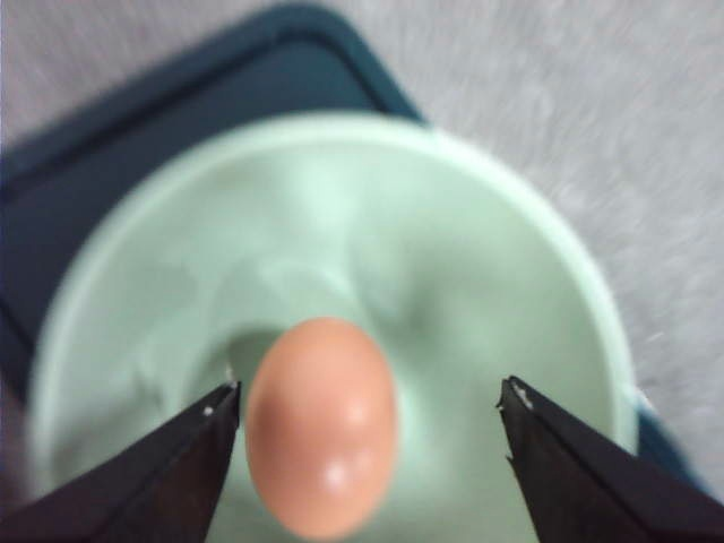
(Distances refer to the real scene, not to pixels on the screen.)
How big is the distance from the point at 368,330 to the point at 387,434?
49 millimetres

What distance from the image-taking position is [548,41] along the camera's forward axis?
0.721 ft

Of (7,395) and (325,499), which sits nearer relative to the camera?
(325,499)

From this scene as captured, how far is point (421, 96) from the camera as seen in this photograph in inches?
8.12

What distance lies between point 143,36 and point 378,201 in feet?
0.399

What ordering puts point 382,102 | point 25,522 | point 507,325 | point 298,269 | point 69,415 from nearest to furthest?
point 25,522
point 69,415
point 507,325
point 298,269
point 382,102

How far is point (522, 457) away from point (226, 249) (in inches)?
3.78

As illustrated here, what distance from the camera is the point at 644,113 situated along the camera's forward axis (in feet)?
0.718

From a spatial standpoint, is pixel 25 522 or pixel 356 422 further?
pixel 356 422

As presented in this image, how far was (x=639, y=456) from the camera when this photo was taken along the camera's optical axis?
18.3cm

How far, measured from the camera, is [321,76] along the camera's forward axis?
0.649 ft

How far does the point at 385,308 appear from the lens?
0.571ft

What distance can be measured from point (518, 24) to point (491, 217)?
0.413ft

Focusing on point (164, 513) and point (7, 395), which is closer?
point (164, 513)

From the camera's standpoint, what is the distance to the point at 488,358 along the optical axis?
15.6 cm

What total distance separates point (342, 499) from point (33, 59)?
0.188 metres

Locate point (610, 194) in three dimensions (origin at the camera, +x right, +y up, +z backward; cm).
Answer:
(9.4, 3.1, -20.9)

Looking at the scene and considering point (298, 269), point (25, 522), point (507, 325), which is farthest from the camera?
point (298, 269)

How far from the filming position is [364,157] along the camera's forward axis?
0.442 feet

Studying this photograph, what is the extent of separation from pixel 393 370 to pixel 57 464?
0.098 metres

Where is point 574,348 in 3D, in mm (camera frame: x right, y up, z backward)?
(51, -20, -133)

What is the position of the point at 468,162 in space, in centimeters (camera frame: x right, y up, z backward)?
(2.3, 2.7, -13.0)

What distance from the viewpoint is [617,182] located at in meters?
0.210
